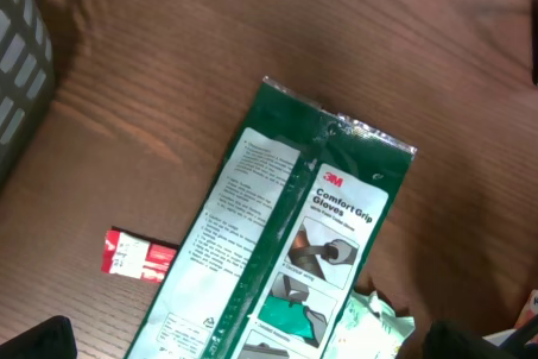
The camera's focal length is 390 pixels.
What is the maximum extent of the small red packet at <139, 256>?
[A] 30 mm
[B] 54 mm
[B] 54 mm
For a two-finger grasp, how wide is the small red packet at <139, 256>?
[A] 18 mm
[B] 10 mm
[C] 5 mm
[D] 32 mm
[D] 32 mm
